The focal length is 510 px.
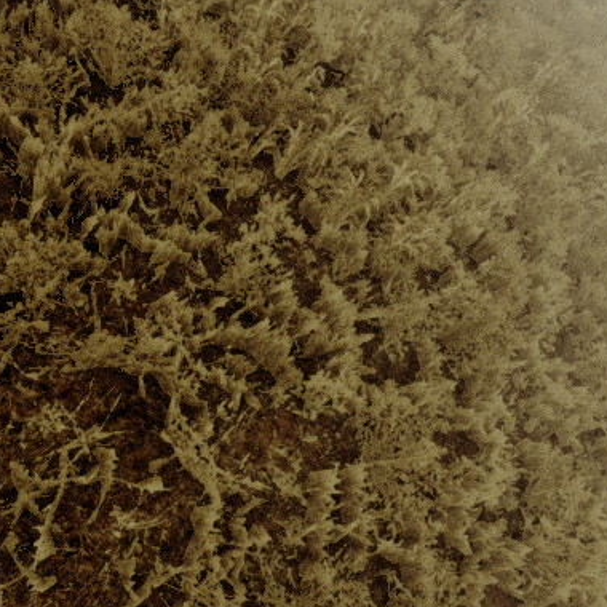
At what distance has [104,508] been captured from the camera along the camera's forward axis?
2.97m

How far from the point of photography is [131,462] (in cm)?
310

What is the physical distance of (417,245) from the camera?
386 centimetres

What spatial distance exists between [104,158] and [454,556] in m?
3.61

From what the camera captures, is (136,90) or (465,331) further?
(465,331)

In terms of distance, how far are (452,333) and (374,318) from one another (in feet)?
2.21

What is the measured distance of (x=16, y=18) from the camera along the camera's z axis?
3414mm

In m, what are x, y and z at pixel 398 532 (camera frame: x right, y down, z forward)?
(0.65, 1.51, 3.64)

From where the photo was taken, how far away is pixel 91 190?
3.30 meters

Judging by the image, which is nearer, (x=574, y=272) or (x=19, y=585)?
(x=19, y=585)

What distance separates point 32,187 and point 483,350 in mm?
3399

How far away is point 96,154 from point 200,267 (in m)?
1.10

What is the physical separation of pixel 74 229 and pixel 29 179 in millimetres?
412

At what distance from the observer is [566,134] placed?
225 inches

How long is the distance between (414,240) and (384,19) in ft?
9.59

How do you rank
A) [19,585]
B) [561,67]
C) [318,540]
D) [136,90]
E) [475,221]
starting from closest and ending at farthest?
[19,585], [318,540], [136,90], [475,221], [561,67]

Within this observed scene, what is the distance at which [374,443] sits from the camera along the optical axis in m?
3.50

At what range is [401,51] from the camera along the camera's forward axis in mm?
5341

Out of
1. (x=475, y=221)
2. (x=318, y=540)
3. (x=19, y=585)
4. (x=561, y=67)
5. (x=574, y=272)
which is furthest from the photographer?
(x=561, y=67)

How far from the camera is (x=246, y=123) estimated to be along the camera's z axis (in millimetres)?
3997

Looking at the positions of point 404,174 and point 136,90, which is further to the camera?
point 404,174

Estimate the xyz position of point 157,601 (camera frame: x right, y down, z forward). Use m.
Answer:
(-0.76, 1.53, 2.93)

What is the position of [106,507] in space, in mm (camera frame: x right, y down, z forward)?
(-1060, 1074, 2973)
